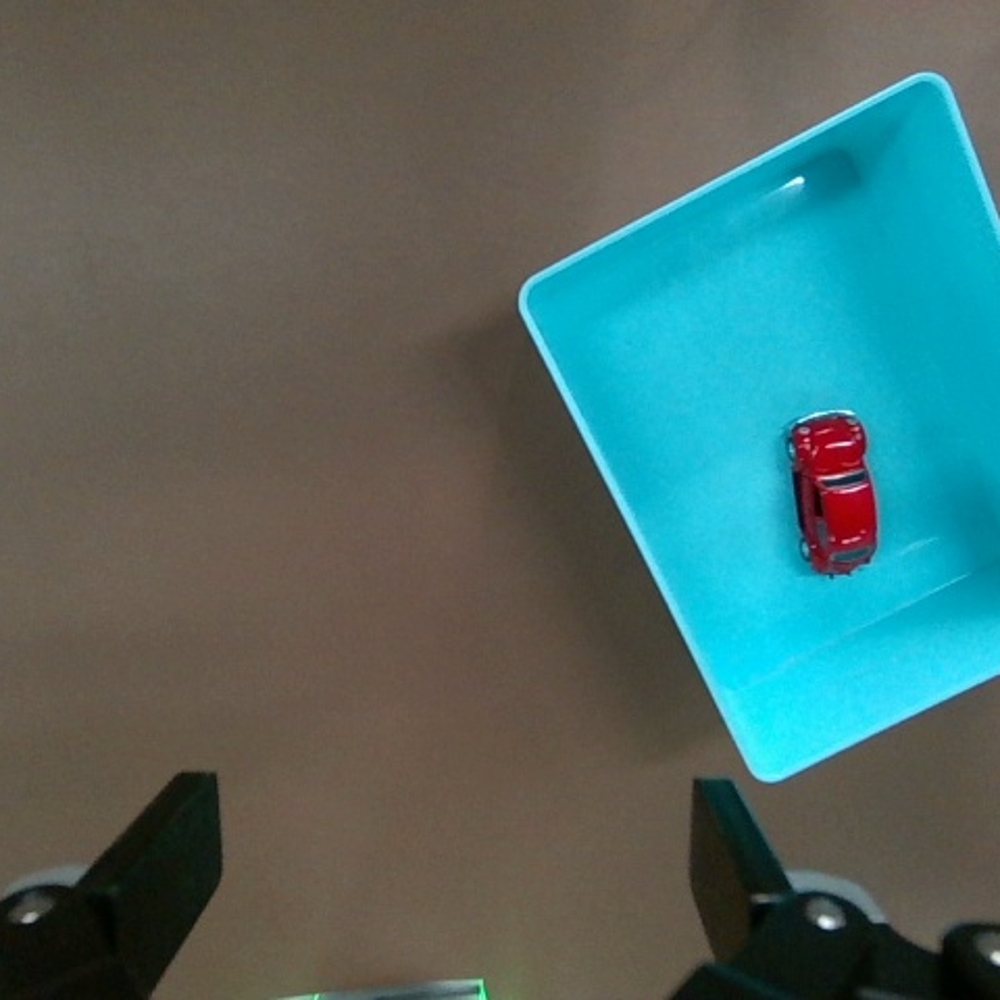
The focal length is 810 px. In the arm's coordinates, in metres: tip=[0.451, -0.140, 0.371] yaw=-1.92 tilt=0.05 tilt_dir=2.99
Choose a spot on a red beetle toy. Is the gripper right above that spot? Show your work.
Red beetle toy: pixel (832, 492)
Going straight down, the gripper lands at: (487, 500)
Gap right in the image: about 0.216 m
Gap up in the image: about 0.006 m
Image right, in the arm's axes = (cos(yaw), sin(yaw)) = (cos(-1.92), sin(-1.92)) = (-0.342, -0.940)
Image up, in the arm's axes = (-sin(yaw), cos(yaw)) = (0.940, -0.342)
Move = gap right * image right + gap up * image up = 0.216 * (-0.342, -0.940) + 0.006 * (0.940, -0.342) = (-0.068, -0.205) m
Target = tip + move = (0.451, -0.140) + (-0.068, -0.205) = (0.383, -0.345) m
Length of the move = sqrt((-0.068)^2 + (-0.205)^2) = 0.216 m
Lined up (within 0.02 m)? 0.216 >= 0.02, so no
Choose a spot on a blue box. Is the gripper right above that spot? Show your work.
Blue box: pixel (636, 459)
Going straight down, the gripper lands at: (487, 500)
Gap right in the image: about 0.098 m
Gap up in the image: about 0.026 m
Image right, in the arm's axes = (cos(yaw), sin(yaw)) = (cos(-1.92), sin(-1.92)) = (-0.342, -0.940)
Image up, in the arm's axes = (-sin(yaw), cos(yaw)) = (0.940, -0.342)
Move = gap right * image right + gap up * image up = 0.098 * (-0.342, -0.940) + 0.026 * (0.940, -0.342) = (-0.009, -0.101) m
Target = tip + move = (0.451, -0.140) + (-0.009, -0.101) = (0.442, -0.241) m
Length of the move = sqrt((-0.009)^2 + (-0.101)^2) = 0.101 m
Lined up (within 0.02 m)? 0.101 >= 0.02, so no
